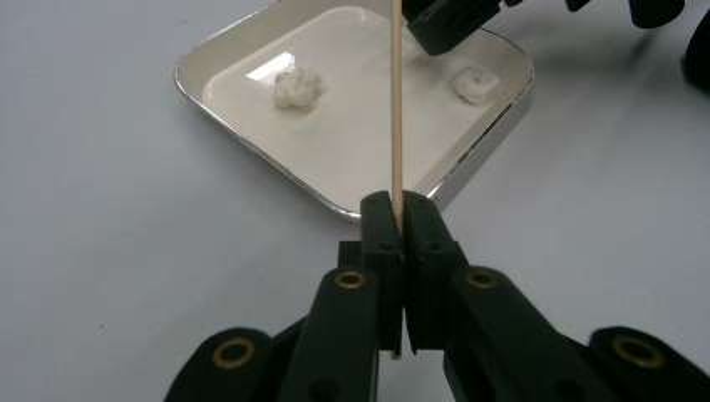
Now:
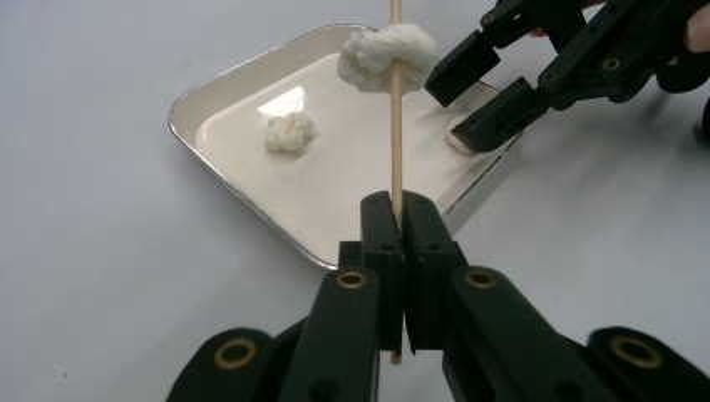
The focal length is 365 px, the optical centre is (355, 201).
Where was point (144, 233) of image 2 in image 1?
[162, 191]
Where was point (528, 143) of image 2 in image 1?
[538, 90]
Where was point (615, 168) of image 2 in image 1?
[623, 113]
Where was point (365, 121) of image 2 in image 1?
[373, 74]
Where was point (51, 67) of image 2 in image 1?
[42, 29]
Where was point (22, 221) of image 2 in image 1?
[38, 184]
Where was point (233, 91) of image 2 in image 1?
[237, 47]
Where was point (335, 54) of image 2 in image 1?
[337, 7]
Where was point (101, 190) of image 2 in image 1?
[113, 151]
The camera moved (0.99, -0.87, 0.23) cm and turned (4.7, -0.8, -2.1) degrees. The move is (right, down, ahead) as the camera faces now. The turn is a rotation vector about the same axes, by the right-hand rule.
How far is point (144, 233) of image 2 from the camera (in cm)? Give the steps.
In image 1: (162, 191)
Lens distortion: small
Corrected for the turn = (162, 191) rotated by (-4.7, 0.8, 2.1) degrees = (168, 214)
Parallax in x = 168 - 144 = 24 px
Pixels from centre = 168 - 355 = -187 px
Depth = (focal length * move right - pixels from centre * move ahead) / parallax = (365 * 0.99 - (-187) * 0.23) / 24 = (361.35 - (-43.01)) / 24 = 404.36 / 24 = 16.8 cm
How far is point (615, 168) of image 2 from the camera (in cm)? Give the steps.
In image 1: (623, 113)
Lens distortion: small
Corrected for the turn = (623, 113) rotated by (-4.7, 0.8, 2.1) degrees = (629, 153)
Parallax in y = 153 - 168 = -15 px
Pixels from centre = 153 - 201 = -48 px
Depth = (focal length * move down - pixels from centre * move ahead) / parallax = (365 * (-0.87) - (-48) * 0.23) / (-15) = (-317.55 - (-11.04)) / (-15) = -306.51 / (-15) = 20.4 cm
